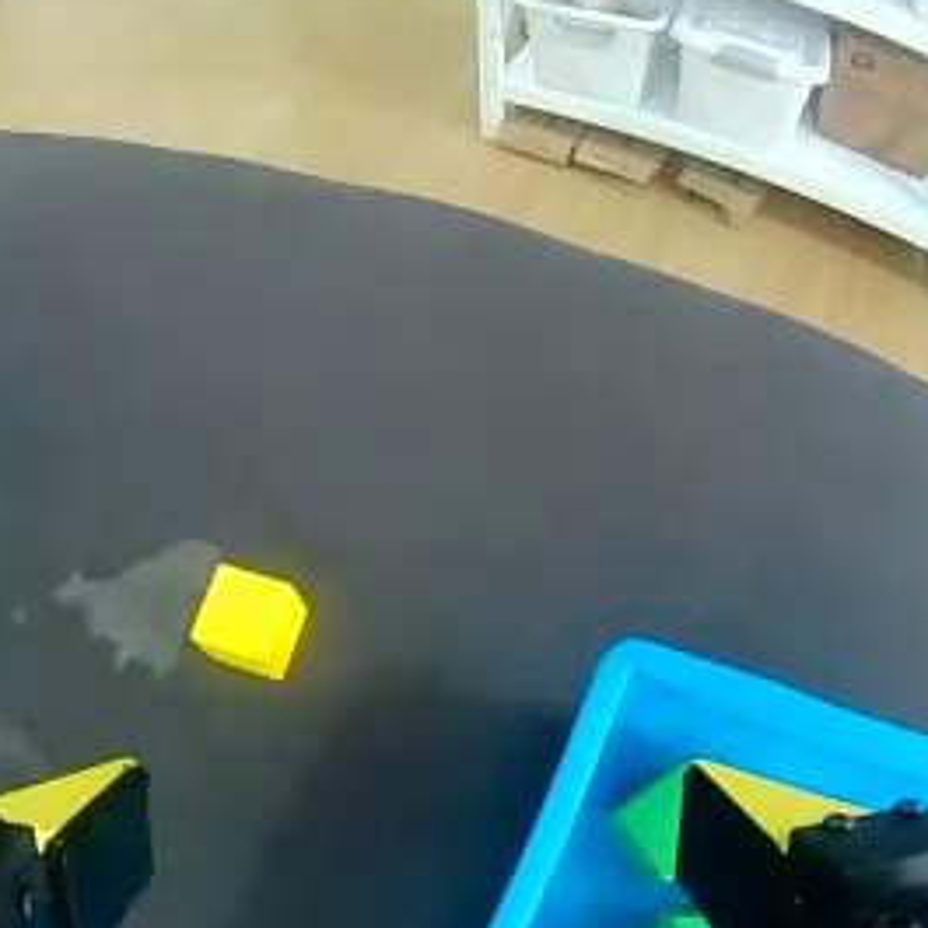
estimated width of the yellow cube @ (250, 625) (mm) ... 37
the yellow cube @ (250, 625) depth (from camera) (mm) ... 251
